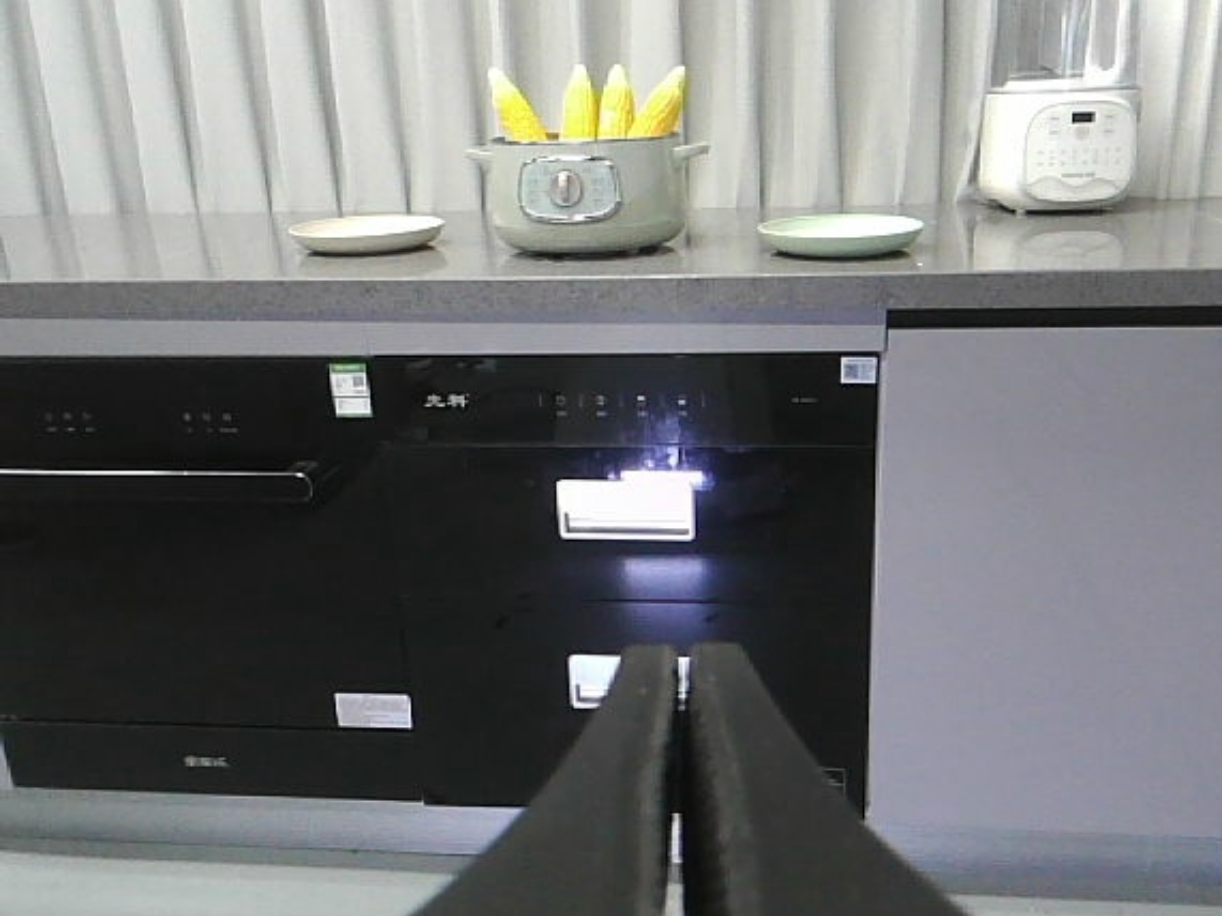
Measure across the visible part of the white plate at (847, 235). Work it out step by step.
Actual size ≈ 17.4 cm
Edges: (762, 235), (917, 235)
Apparent size = 917 - 762 = 155 px
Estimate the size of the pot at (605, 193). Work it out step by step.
Actual size ≈ 23.7 cm
Edges: (486, 198), (683, 191)
Apparent size = sqrt((683 - 486)^2 + (198 - 191)^2) = 197 px
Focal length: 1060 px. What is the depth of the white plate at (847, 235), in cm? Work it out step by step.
Distance from the camera = focal length * actual size / apparent size = 1060 * 17.4 / 155 = 119.0 cm
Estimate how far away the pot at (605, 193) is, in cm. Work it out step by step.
Distance from the camera = focal length * actual size / apparent size = 1060 * 23.7 / 197 = 127.5 cm
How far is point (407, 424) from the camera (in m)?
1.245
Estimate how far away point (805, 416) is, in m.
1.195
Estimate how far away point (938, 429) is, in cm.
118.0
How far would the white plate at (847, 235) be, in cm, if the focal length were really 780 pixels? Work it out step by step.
Distance from the camera = focal length * actual size / apparent size = 780 * 17.4 / 155 = 87.6 cm
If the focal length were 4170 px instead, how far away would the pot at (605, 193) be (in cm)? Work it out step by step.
Distance from the camera = focal length * actual size / apparent size = 4170 * 23.7 / 197 = 501.7 cm
